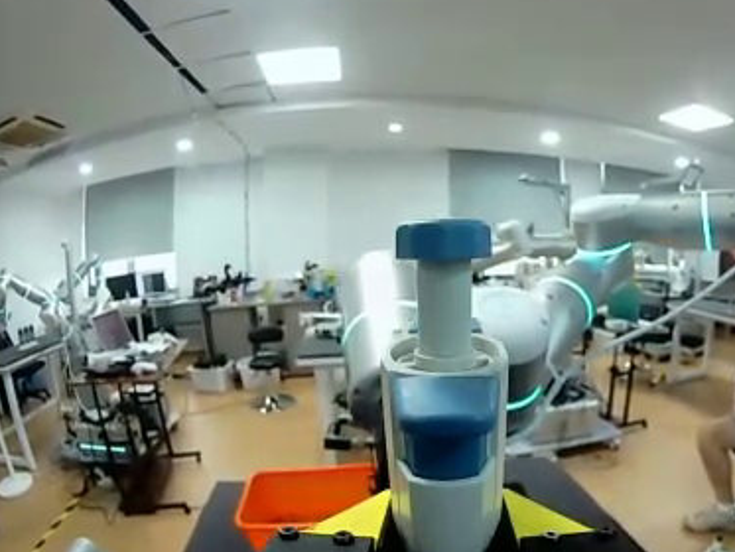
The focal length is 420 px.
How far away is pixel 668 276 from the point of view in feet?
13.519

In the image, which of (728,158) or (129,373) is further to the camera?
(728,158)

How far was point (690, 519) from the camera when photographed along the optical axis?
1189mm

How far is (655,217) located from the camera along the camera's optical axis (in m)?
0.564

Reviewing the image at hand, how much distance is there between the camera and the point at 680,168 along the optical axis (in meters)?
4.776

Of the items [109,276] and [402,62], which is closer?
[402,62]

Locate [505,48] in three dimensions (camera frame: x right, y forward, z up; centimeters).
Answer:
(91.9, 265.5, 172.6)

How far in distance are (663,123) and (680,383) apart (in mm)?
2851

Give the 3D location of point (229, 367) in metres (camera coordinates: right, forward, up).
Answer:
(-1.288, 3.645, -0.794)

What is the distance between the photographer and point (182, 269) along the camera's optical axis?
5358mm

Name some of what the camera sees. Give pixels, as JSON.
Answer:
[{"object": "pipette", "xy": [444, 434]}]

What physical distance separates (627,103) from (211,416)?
15.330 feet

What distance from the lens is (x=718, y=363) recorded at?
3373mm

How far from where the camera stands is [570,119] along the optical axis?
3.802 m

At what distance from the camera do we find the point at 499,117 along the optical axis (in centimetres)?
399.0

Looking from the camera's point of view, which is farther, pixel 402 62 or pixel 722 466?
pixel 402 62

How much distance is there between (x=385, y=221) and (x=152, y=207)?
3282mm

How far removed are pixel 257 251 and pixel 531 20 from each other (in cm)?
412.2
